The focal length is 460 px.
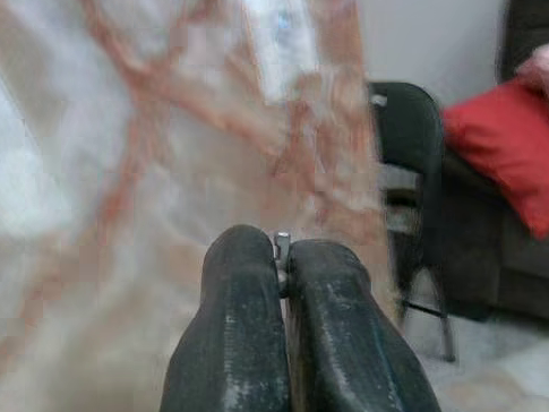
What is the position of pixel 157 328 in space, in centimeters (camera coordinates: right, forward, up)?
(-7.6, 28.9, -8.0)

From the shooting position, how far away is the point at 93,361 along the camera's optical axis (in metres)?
0.249

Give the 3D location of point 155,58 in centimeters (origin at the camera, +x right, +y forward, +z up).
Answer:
(-7.5, 28.5, 9.2)

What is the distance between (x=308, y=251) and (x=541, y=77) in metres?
1.111

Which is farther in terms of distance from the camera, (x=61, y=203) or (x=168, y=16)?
(x=168, y=16)

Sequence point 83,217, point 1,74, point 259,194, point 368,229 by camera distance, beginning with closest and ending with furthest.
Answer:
1. point 1,74
2. point 83,217
3. point 259,194
4. point 368,229

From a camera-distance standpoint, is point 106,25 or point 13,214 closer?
point 13,214

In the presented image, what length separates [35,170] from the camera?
0.731 ft

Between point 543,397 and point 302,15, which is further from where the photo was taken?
point 543,397

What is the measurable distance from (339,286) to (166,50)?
26.0 centimetres

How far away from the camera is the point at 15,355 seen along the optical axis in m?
0.214

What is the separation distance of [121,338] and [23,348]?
6.0 cm

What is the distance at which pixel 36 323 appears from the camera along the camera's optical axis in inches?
8.77

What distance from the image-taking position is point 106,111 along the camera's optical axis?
25.7 cm

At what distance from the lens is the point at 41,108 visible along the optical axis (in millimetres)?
225

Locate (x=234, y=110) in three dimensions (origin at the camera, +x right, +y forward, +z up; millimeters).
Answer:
(-31, 351, 72)

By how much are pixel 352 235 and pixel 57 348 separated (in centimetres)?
36.0

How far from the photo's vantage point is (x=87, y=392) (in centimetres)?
24.6

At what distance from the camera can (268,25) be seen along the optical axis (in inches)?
15.16

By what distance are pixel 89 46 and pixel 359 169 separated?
13.88 inches

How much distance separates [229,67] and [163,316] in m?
0.187

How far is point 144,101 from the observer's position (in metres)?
0.279

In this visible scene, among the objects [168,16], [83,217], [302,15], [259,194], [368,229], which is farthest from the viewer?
[368,229]
